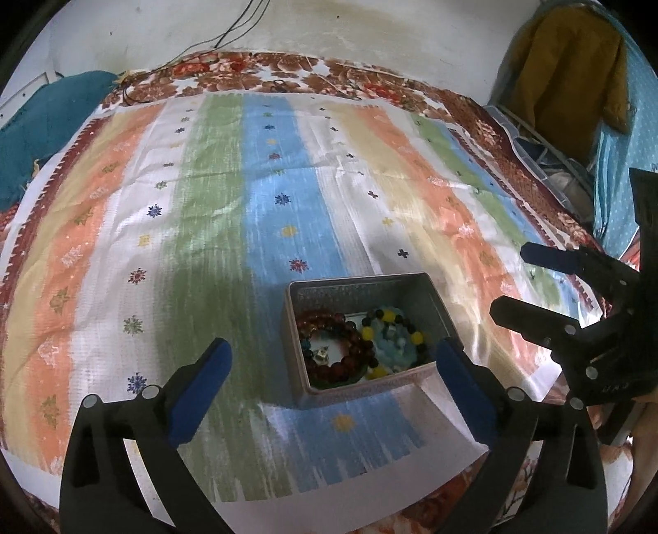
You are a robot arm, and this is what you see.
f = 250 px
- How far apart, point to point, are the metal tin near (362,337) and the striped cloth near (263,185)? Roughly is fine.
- It's about 26 cm.
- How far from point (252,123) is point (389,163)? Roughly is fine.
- The distance is about 30 cm.
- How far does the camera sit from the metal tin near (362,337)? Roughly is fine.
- 24 cm or so.
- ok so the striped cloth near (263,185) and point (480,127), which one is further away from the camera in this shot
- Point (480,127), I'd say.
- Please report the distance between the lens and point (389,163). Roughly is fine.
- That's 47 cm.
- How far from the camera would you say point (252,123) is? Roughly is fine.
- I'd say 45 cm.
